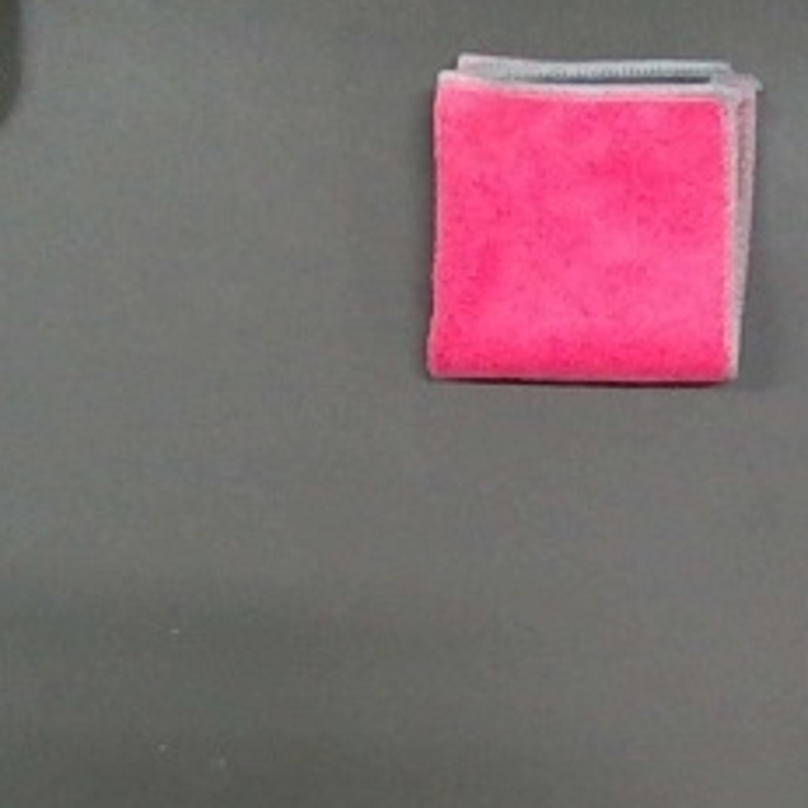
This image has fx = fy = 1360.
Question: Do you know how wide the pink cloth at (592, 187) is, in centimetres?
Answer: It measures about 11.7 centimetres.

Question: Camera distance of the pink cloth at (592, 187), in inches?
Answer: Maybe 20.1 inches.

